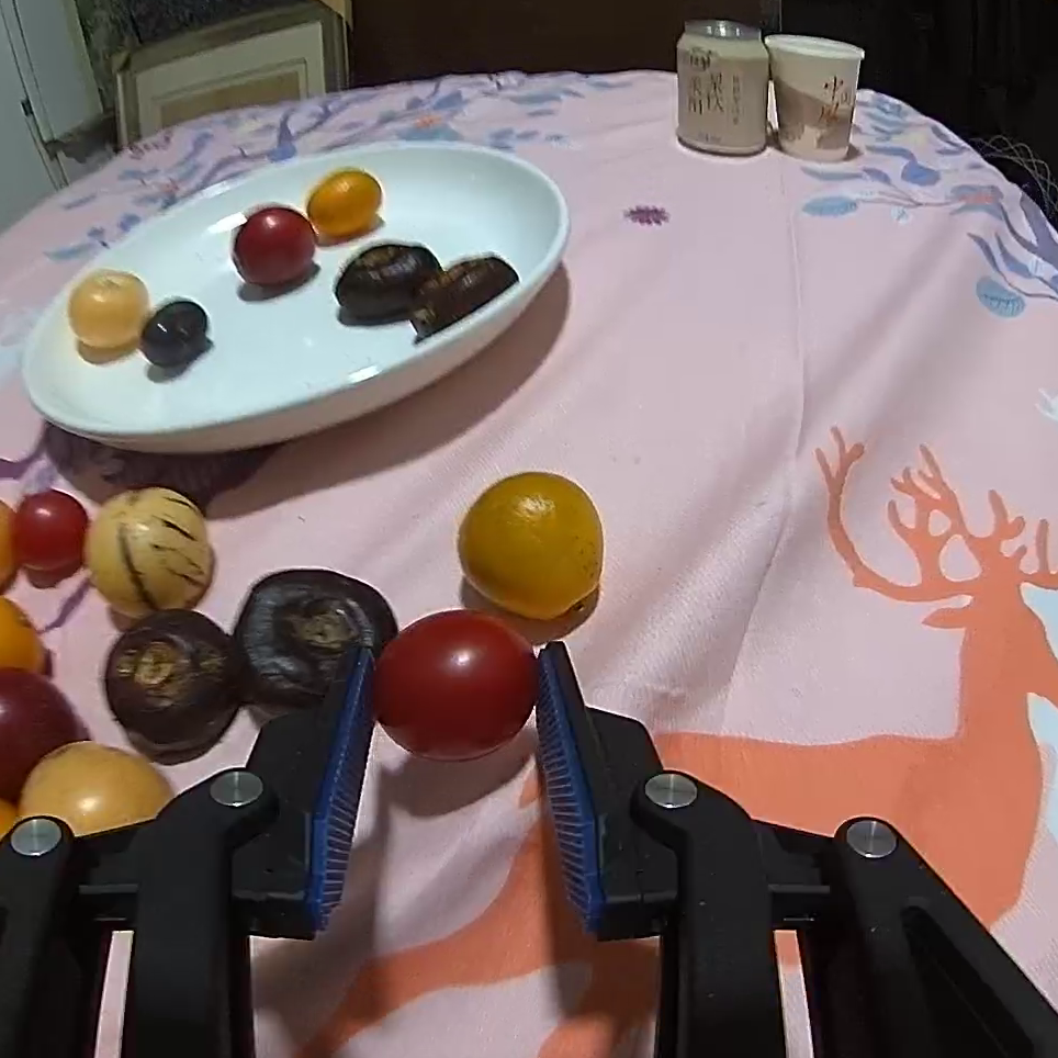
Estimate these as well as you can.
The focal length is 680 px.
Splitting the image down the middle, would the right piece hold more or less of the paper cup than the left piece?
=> more
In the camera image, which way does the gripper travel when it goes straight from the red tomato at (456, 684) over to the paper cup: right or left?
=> right
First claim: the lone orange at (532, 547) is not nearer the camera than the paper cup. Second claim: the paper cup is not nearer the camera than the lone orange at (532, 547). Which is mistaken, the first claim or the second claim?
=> the first claim
